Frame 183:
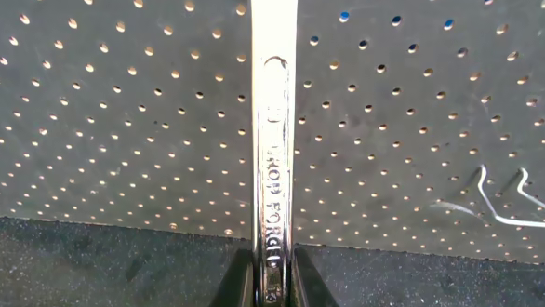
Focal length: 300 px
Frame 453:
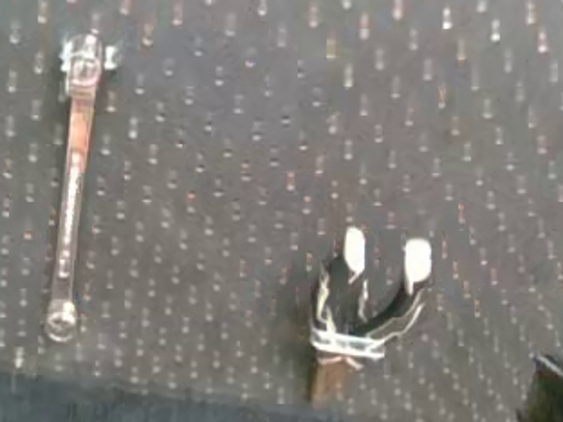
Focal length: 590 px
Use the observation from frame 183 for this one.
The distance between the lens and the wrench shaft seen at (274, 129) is 3 inches.
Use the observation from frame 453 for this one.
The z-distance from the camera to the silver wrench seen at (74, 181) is 12 inches.
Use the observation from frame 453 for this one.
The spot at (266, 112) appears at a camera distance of 12 inches.
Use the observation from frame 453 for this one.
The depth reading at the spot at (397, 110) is 12 inches.
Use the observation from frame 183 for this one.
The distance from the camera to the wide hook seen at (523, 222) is 10 inches.
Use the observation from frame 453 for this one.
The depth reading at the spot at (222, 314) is 15 inches.
